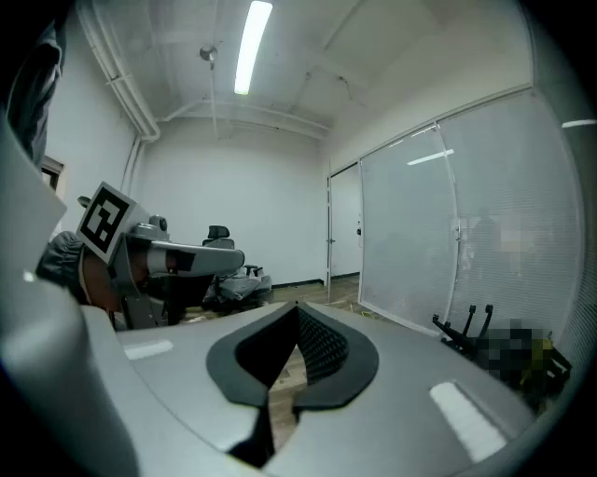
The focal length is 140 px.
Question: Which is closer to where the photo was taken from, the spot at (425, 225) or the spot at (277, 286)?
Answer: The nearer one is the spot at (425, 225).

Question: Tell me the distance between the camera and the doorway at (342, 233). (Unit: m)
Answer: About 2.46 meters from the camera.

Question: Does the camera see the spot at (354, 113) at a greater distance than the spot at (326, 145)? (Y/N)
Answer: N

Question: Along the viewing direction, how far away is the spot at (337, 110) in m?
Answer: Roughly 2.23 meters from the viewpoint.

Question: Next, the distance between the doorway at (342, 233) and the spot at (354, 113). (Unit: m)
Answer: Best guess: 2.24 meters.

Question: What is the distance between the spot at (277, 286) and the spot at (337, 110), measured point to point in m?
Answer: Estimated: 3.71 meters.

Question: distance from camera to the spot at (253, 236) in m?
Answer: It's 2.45 meters away.

